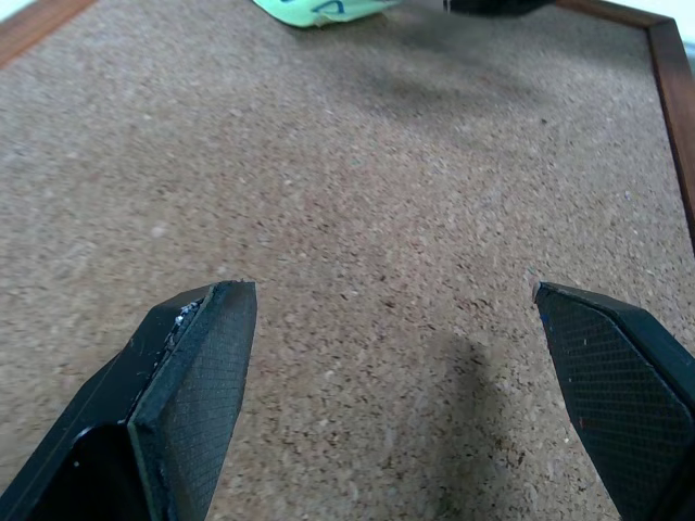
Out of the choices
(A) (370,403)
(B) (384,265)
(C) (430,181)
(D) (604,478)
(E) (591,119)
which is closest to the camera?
(D) (604,478)

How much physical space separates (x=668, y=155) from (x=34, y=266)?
9.01 inches

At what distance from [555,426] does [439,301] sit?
0.04 meters

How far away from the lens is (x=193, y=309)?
0.08 metres

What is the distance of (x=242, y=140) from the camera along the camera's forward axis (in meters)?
0.15

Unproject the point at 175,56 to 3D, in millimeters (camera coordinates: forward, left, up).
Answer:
(172, 70, 84)

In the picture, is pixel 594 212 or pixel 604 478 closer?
pixel 604 478

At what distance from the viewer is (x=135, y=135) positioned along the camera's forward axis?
146mm

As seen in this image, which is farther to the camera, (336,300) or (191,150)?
(191,150)

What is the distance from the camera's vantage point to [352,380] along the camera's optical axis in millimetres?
107

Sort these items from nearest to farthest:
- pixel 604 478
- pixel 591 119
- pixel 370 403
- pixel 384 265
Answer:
pixel 604 478
pixel 370 403
pixel 384 265
pixel 591 119

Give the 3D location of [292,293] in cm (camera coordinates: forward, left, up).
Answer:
(11.9, 1.5, -0.8)

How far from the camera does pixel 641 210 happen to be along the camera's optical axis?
0.15 m

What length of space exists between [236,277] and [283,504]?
0.192 feet

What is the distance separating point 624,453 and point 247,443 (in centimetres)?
7.4

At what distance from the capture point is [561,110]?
18.3cm

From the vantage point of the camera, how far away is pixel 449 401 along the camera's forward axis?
107 mm

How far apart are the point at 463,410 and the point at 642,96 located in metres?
0.18

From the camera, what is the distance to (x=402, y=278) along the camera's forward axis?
0.13 meters

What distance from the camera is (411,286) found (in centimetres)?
12.5

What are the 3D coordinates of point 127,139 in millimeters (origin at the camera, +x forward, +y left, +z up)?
(144, 75, 42)

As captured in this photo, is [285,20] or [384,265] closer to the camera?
[384,265]

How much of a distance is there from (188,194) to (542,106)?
0.490 feet
